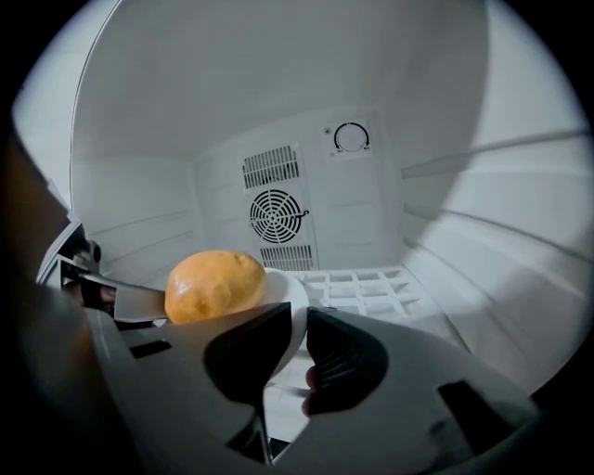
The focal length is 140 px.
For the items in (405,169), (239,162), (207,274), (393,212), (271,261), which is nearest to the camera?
(207,274)

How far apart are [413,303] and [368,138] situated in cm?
19.7

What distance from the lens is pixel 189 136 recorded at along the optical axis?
0.144 meters

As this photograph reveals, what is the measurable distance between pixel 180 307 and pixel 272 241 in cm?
14.7

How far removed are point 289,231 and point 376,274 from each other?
5.21 inches

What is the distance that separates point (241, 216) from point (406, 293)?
0.251 metres

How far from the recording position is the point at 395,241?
168 millimetres

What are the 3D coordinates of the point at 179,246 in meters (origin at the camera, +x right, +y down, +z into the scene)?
(-0.210, 0.020, 0.206)

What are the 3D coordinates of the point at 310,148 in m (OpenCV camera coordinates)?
(0.018, -0.117, 0.171)

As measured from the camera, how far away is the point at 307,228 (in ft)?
0.671

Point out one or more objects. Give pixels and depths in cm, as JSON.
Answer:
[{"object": "dial", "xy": [351, 137], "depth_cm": 15.4}, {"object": "white grid shelf", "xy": [363, 283], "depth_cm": 15.3}, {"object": "round fan grille", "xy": [276, 215], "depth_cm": 19.4}]

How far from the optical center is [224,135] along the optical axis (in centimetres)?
17.4

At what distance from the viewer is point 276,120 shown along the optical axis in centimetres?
16.2

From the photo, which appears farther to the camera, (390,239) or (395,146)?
(390,239)

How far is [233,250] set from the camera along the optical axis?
0.251 metres

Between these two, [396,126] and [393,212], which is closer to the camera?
[396,126]

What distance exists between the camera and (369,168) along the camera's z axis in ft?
0.526

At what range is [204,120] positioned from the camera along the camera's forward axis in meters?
0.123
